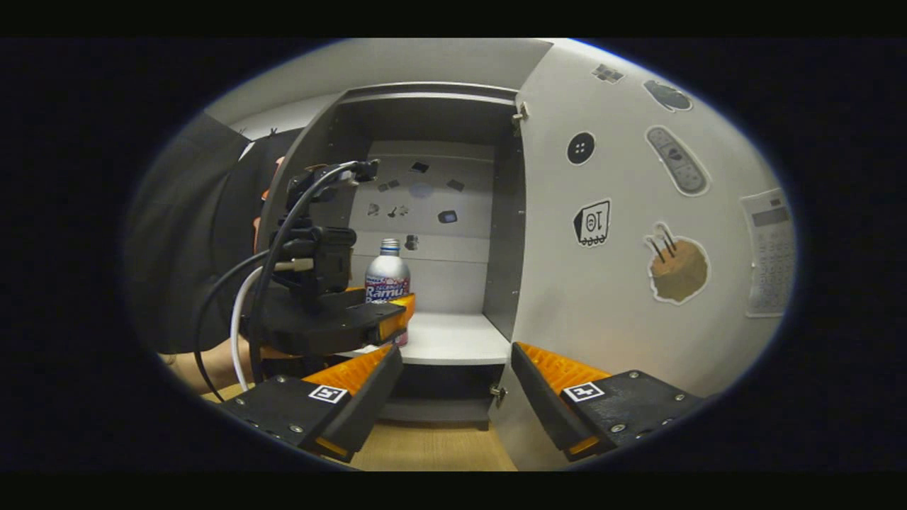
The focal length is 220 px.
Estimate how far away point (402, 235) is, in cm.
58.2
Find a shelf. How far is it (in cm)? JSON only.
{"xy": [453, 340], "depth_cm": 37.5}
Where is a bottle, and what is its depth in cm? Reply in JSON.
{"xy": [387, 273], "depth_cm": 30.2}
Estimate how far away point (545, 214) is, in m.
0.247
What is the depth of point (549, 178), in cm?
22.7
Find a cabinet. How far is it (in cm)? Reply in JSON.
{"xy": [333, 137], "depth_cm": 30.0}
